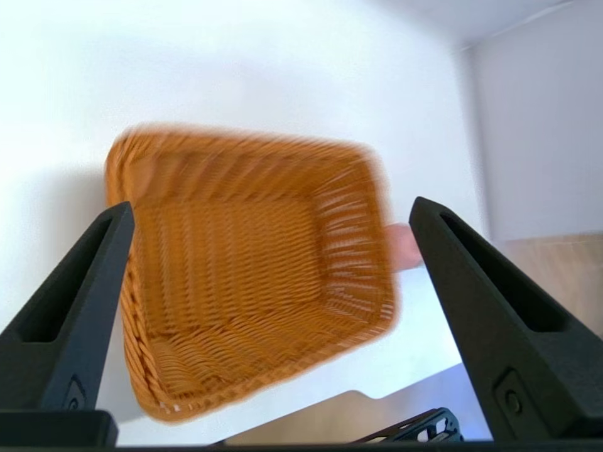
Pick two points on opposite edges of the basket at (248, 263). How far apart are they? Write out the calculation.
True size: about 20.4 cm
Edges: (239, 133), (269, 386)
Apparent size = sqrt((269 - 239)^2 + (386 - 133)^2) = 255 px
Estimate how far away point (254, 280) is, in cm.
42.3
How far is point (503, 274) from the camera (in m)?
0.092
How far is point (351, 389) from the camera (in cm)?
50.3
